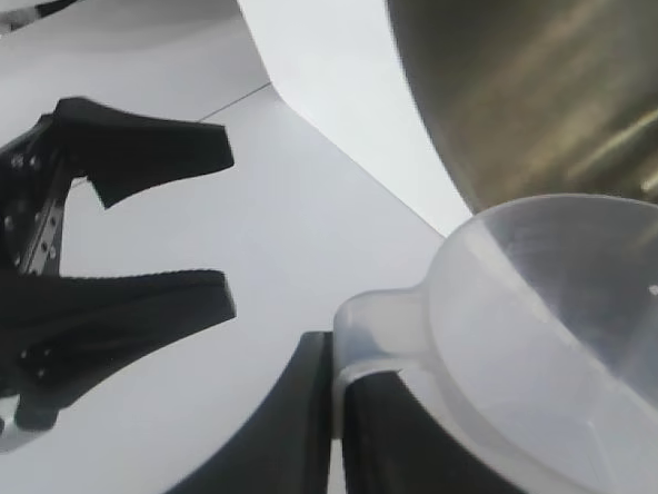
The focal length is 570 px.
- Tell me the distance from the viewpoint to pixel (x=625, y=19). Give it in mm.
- 189 millimetres
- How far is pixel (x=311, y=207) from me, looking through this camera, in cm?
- 56.7 centimetres
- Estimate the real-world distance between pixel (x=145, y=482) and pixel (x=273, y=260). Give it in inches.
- 8.2 inches
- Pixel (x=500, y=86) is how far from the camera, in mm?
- 195 millimetres
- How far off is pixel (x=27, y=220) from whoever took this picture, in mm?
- 212 millimetres
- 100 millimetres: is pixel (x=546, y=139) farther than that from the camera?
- Yes
